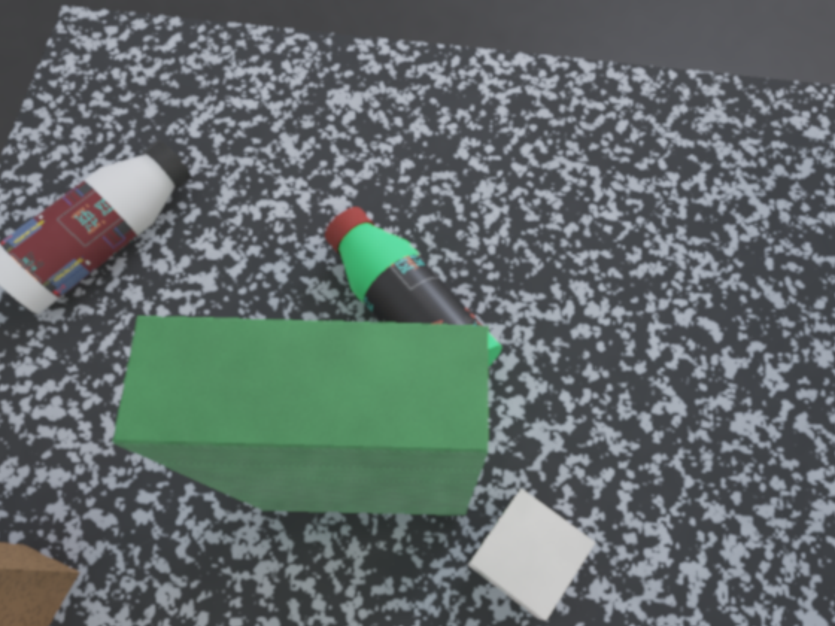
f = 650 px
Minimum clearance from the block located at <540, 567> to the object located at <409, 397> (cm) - 1.7 cm
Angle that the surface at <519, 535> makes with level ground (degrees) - 0°
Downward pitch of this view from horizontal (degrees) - 67°
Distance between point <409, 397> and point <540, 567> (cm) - 17.6 cm
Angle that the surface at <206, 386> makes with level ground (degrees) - 0°
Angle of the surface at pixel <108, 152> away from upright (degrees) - 90°
